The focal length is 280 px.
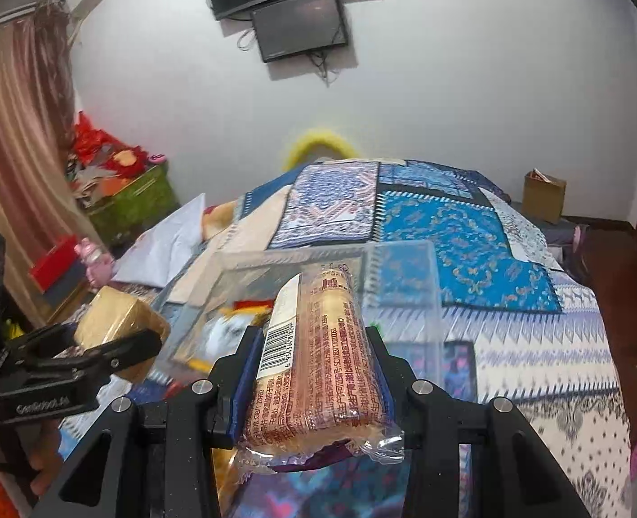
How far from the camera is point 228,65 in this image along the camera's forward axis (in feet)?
3.553

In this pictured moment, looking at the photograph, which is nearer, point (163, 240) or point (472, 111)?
point (163, 240)

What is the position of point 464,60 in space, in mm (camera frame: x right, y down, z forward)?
(641, -868, 855)

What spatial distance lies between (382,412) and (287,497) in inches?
7.23

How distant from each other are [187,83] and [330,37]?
0.802 meters

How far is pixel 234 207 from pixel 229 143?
2.693ft

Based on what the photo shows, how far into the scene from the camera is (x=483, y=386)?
0.671ft

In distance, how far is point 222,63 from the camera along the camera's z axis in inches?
42.30

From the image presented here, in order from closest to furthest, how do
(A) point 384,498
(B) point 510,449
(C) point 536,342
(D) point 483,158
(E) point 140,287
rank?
(B) point 510,449 < (A) point 384,498 < (C) point 536,342 < (E) point 140,287 < (D) point 483,158

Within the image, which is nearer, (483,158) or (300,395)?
(300,395)

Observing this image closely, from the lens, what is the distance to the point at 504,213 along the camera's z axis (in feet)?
1.402

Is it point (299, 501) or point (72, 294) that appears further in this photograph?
point (72, 294)

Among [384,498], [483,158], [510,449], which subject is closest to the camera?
[510,449]

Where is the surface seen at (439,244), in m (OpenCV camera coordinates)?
(0.169, -0.021, 0.363)

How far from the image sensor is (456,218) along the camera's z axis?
420 millimetres

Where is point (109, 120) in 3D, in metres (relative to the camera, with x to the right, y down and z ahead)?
(-1.437, -0.984, 1.340)

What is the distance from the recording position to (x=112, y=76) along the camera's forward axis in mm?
1124

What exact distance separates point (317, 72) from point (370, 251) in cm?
108.8

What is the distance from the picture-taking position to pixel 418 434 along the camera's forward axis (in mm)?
60

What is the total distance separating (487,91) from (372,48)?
54.8 cm

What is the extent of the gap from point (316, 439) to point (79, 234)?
6.233ft

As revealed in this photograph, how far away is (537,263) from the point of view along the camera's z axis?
1.015 feet

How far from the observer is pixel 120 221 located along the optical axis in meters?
1.252
